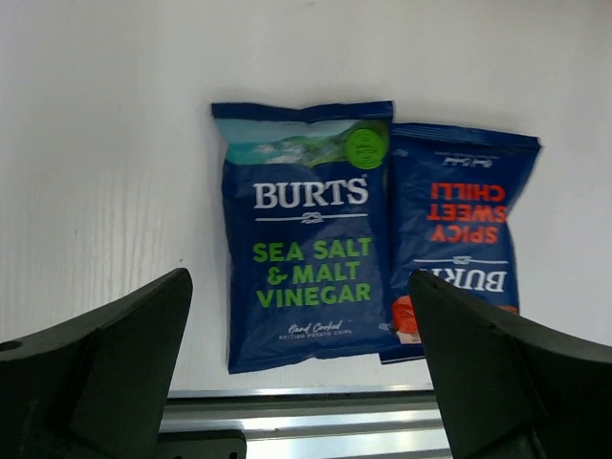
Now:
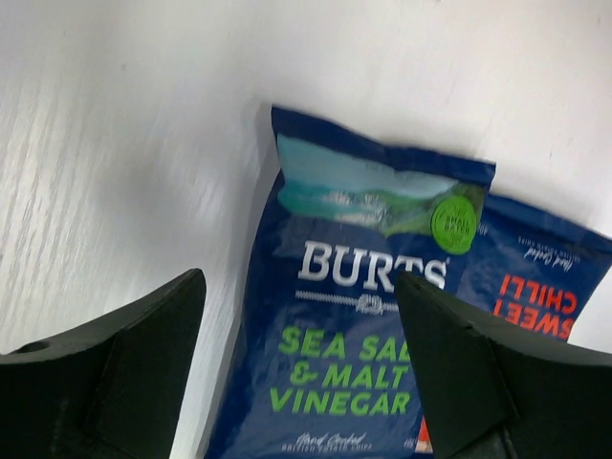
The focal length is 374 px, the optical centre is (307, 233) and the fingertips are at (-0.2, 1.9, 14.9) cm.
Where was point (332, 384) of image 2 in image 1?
[300, 282]
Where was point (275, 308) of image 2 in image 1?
[244, 232]
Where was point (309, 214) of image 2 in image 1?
[247, 163]
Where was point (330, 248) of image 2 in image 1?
[273, 185]
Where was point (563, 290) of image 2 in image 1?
[488, 184]
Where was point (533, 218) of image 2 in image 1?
[445, 135]
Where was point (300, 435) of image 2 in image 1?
[290, 326]
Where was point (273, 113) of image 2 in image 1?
[212, 108]
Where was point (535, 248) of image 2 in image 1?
[452, 156]
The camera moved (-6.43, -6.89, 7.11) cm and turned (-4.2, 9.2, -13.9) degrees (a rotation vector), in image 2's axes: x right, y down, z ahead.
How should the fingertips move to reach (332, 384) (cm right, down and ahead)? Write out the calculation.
In image 1: (300, 282)
Lens distortion: small
Without the rotation = (300, 282) rotated by (4.2, -9.2, 13.9) degrees = (232, 245)
Parallax in y = 245 - 384 = -139 px
Pixels from centre = 245 - 233 = 12 px
Depth = (focal length * move down - pixels from centre * move ahead) / parallax = (374 * (-6.89) - 12 * 7.11) / (-139) = (-2576.86 - 85.32) / (-139) = -2662.18 / (-139) = 19.2 cm
Right of the camera = (x - centre x) * depth / focal length = (332 - 307) * 19.2 / 374 = 1.3 cm
Down from the camera = (y - centre y) * depth / focal length = (384 - 233) * 19.2 / 374 = 7.8 cm
From the fingertips = (right, down, depth) - fingertips = (1.3, 7.8, 19.2) - (-0.2, 1.9, 14.9) = (1.5, 5.9, 4.3) cm
Between the fingers? no
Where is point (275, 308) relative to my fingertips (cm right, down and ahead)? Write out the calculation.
In image 1: (244, 232)
Lens distortion: small
Without the rotation = (244, 232) rotated by (4.2, -9.2, 13.9) degrees = (186, 181)
Parallax in y = 181 - 308 = -127 px
Pixels from centre = 181 - 233 = -52 px
Depth = (focal length * move down - pixels from centre * move ahead) / parallax = (374 * (-6.89) - (-52) * 7.11) / (-127) = (-2576.86 - (-369.72)) / (-127) = -2207.14 / (-127) = 17.4 cm
Right of the camera = (x - centre x) * depth / focal length = (275 - 307) * 17.4 / 374 = -1.5 cm
Down from the camera = (y - centre y) * depth / focal length = (308 - 233) * 17.4 / 374 = 3.5 cm
From the fingertips = (right, down, depth) - fingertips = (-1.5, 3.5, 17.4) - (-0.2, 1.9, 14.9) = (-1.3, 1.6, 2.5) cm
Between the fingers? no
